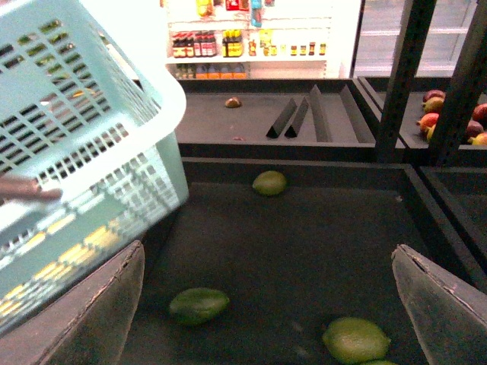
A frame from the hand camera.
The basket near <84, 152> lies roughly 43.8 cm from the fingertips.
